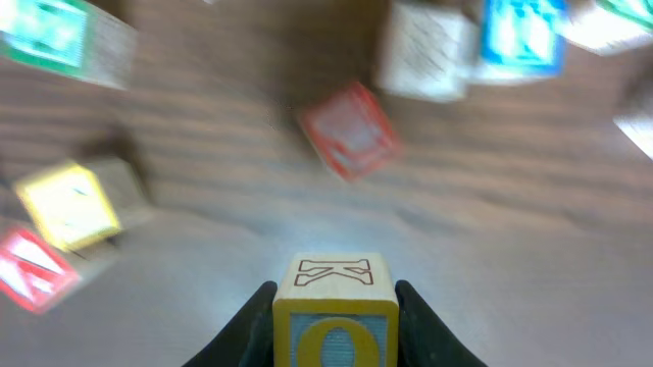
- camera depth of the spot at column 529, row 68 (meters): 0.136
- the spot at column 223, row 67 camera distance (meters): 0.161
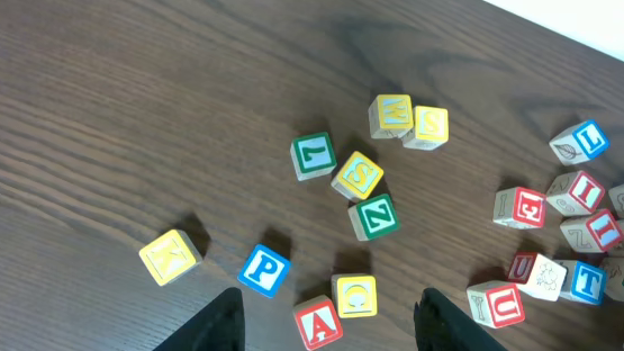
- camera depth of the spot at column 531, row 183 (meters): 0.345
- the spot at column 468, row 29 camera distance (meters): 0.371
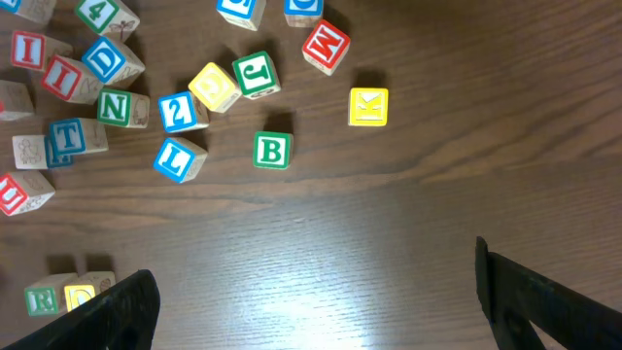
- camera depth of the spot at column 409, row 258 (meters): 0.304
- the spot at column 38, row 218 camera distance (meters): 0.322
